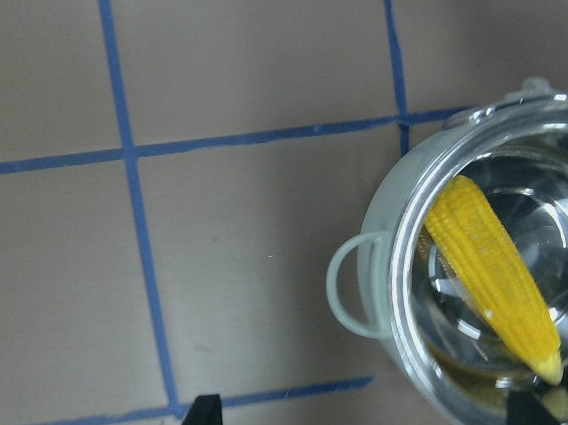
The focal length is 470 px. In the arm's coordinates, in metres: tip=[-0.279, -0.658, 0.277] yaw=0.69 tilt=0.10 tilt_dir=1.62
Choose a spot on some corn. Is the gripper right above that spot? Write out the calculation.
Corn: at (465, 229)
Going straight down, the gripper lands at: (322, 290)
Error right in the image ~ 0.098 m
Error up in the image ~ 0.055 m
Image right, in the arm's axes = (cos(yaw), sin(yaw)) = (cos(0.69), sin(0.69)) = (0.771, 0.637)
Image up, in the arm's axes = (-sin(yaw), cos(yaw)) = (-0.637, 0.771)
Move = error right * image right + error up * image up = 0.098 * (0.771, 0.637) + 0.055 * (-0.637, 0.771) = (0.041, 0.105) m
New position = tip + move = (-0.279, -0.658) + (0.041, 0.105) = (-0.238, -0.553) m
Length of the move = sqrt(0.041**2 + 0.105**2) = 0.113 m
Lined up (within 0.02 m)? 0.113 >= 0.02, so no
